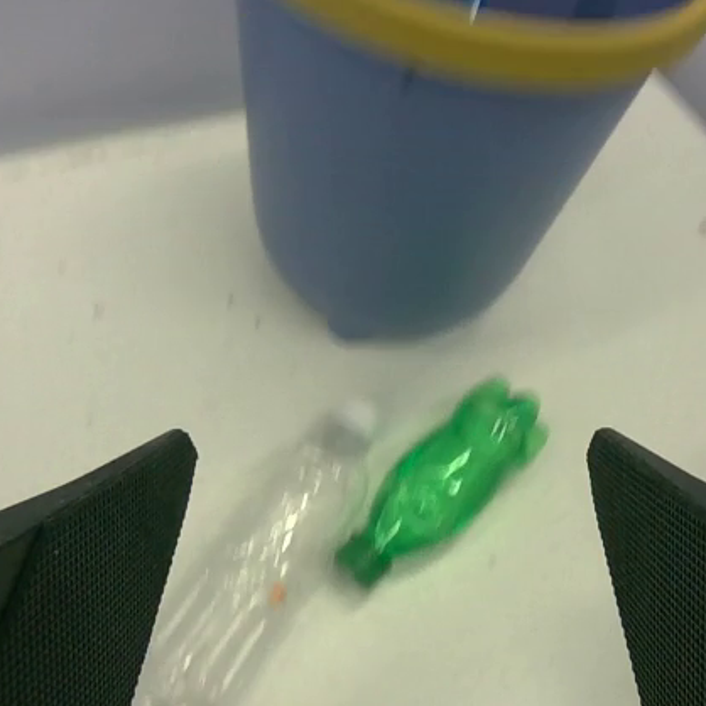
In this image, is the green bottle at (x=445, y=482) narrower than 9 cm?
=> Yes.
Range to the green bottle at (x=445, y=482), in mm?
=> Around 393 mm.
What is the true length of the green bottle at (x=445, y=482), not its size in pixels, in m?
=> Around 0.162 m.
